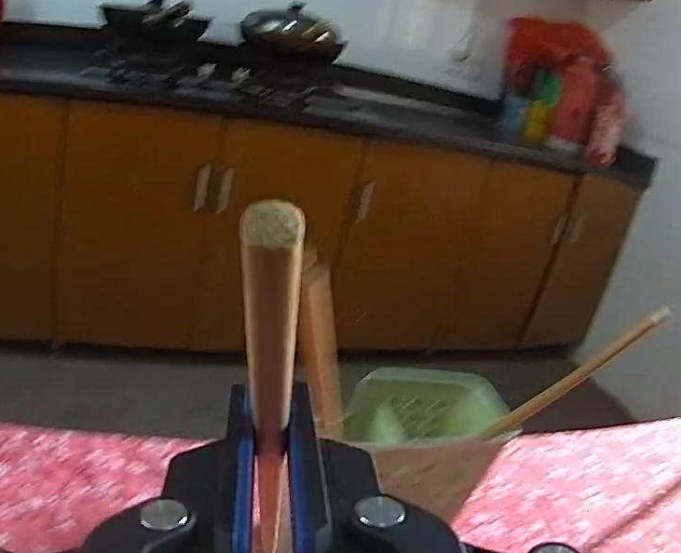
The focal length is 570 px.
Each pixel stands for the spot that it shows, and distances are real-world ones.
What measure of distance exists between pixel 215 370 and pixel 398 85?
1.198 metres

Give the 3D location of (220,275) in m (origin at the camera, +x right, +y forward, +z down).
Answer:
(-0.318, 1.496, -0.003)

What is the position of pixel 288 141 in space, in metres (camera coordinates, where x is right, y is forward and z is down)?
(-0.126, 1.388, -0.336)

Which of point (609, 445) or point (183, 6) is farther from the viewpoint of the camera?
point (183, 6)

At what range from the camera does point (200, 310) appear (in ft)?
5.014

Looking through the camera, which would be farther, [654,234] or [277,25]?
[654,234]

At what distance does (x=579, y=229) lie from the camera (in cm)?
188.6

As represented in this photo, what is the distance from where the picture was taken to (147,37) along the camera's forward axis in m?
1.327

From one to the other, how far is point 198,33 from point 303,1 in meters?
0.528

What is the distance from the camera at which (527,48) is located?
199.2 centimetres

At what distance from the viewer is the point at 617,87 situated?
1893 millimetres

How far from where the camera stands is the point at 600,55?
1975 mm

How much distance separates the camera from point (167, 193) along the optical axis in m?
1.338

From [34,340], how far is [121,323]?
0.840 ft

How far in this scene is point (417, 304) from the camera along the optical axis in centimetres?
178.6

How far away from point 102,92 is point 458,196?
3.345 feet

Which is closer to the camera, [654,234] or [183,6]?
[183,6]

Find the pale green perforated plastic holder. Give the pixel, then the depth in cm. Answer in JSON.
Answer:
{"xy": [427, 448], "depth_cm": 31.3}
